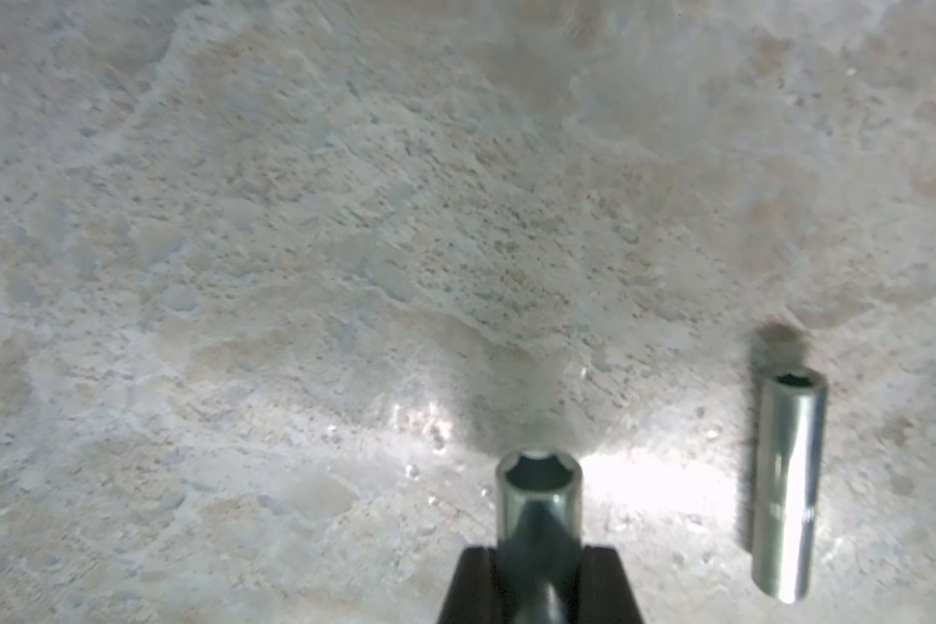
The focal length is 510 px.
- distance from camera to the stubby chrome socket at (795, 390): 9.8 cm
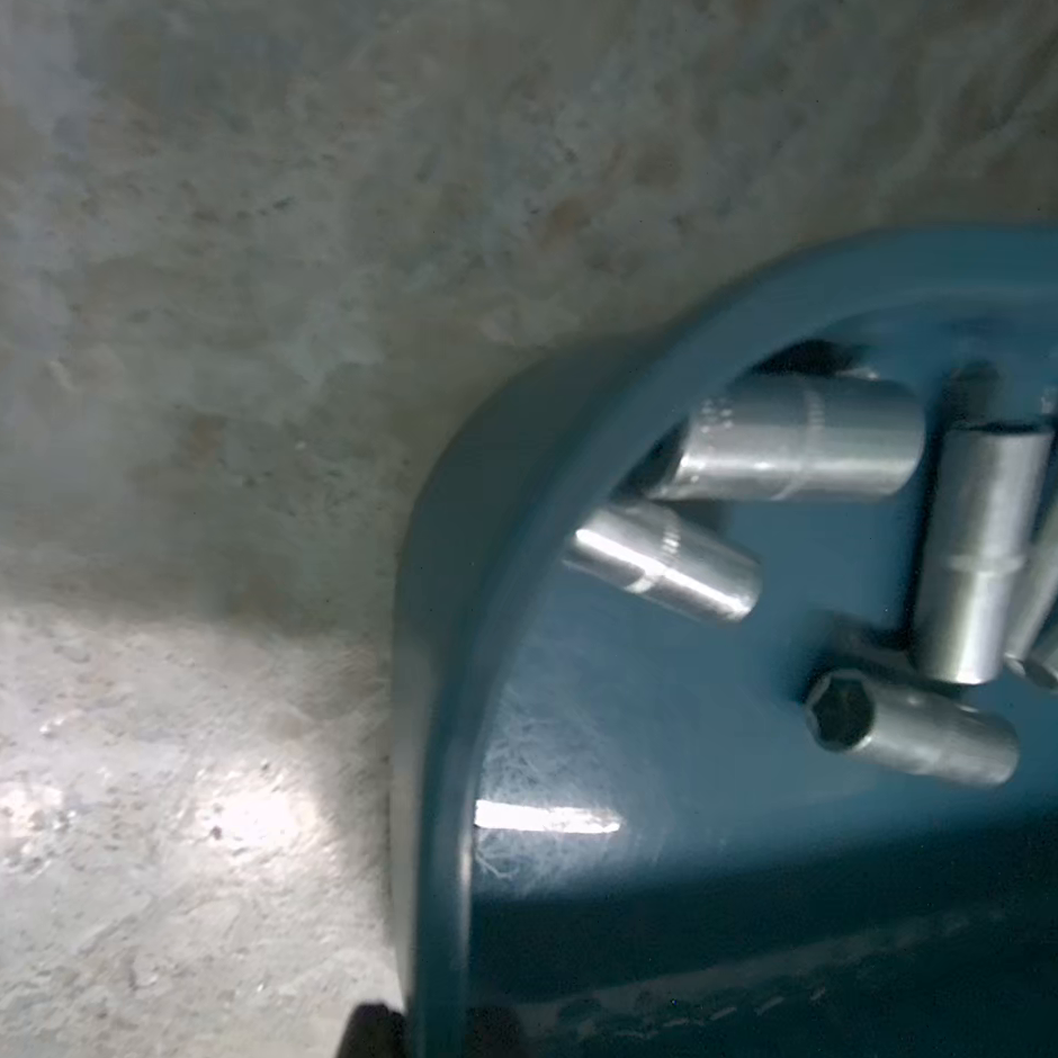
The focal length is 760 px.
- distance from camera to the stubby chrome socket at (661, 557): 12.4 cm
